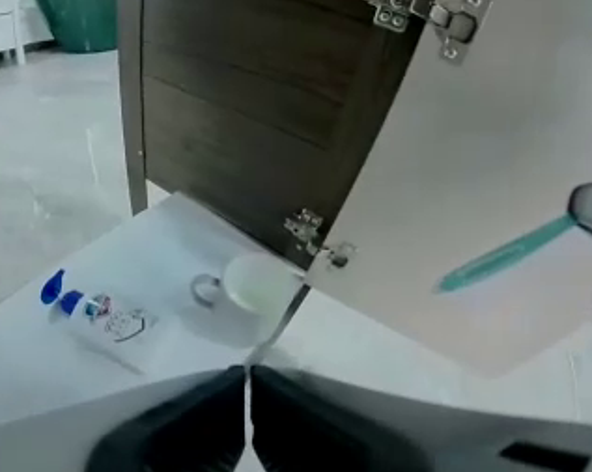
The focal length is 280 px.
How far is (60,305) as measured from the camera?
0.880 ft

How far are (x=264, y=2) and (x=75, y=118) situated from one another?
1.23 m

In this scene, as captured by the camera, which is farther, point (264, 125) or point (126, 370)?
point (264, 125)

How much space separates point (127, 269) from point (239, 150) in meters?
0.23

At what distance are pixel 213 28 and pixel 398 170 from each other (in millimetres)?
284

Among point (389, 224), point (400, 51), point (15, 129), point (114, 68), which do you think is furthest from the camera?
point (114, 68)

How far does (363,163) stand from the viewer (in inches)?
12.66

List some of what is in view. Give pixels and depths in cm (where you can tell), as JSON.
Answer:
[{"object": "toothbrush", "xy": [521, 252]}, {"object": "white cabinet floor", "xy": [17, 362], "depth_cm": 20.6}, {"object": "small blue-capped tube", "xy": [84, 306], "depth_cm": 25.3}, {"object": "open door", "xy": [484, 138], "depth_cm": 23.5}, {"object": "white round dish", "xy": [253, 291], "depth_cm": 29.4}]

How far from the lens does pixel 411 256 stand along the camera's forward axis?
0.34 metres

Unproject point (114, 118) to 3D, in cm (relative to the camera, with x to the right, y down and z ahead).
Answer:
(-81.7, -55.1, 105.8)

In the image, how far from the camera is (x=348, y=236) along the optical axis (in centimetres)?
35.7

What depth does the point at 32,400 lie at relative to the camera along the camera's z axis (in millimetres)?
191

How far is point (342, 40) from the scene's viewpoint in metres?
0.25

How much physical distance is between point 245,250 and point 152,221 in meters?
0.16

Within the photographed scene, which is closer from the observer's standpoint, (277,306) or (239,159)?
(277,306)

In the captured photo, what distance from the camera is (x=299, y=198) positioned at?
387mm

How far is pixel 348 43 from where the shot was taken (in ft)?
0.84

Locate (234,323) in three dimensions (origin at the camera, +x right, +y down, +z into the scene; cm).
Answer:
(-7.6, 11.4, 34.5)
